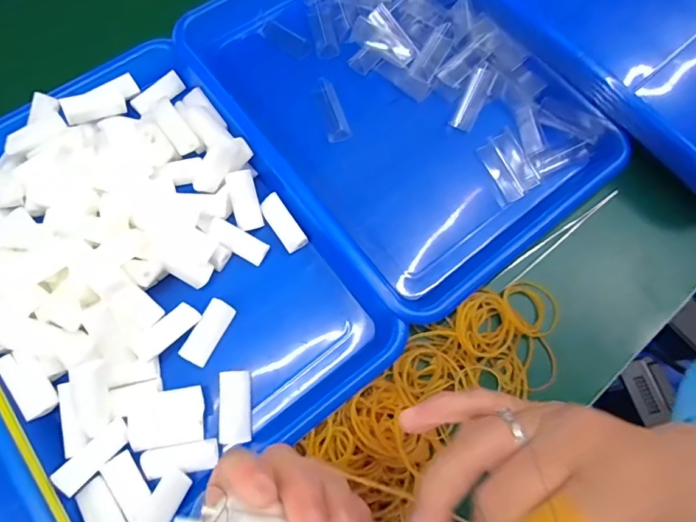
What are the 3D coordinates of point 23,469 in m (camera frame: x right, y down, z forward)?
(-0.189, 0.120, 0.267)

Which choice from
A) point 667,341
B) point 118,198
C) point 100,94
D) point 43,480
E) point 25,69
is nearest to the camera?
point 43,480

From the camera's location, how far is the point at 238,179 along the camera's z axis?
0.345 metres

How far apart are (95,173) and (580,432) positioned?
337 mm

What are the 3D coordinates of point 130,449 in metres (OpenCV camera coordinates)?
(-0.140, 0.120, 0.296)

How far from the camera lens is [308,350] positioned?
0.333 m

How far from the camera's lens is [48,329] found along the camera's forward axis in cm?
31.0

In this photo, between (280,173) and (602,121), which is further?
(602,121)

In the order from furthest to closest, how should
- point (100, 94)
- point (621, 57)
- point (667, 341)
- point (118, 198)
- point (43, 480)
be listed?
point (667, 341)
point (621, 57)
point (100, 94)
point (118, 198)
point (43, 480)

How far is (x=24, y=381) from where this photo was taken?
0.296 metres

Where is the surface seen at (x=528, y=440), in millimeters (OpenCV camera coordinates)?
(69, 69, 183)

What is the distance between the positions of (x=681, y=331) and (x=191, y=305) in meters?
0.594

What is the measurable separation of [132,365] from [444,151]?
0.955ft

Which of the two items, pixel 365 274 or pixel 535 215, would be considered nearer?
pixel 365 274

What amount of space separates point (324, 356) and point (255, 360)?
49 mm

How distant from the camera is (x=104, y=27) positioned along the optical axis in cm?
156.9

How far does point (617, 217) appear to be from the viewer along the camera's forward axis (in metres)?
0.464

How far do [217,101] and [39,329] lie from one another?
0.696 ft

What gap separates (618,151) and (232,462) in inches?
14.43

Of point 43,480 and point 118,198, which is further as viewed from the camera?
point 118,198

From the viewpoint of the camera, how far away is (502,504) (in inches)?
6.86

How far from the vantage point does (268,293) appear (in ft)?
1.127

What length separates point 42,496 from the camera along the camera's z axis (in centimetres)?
26.6
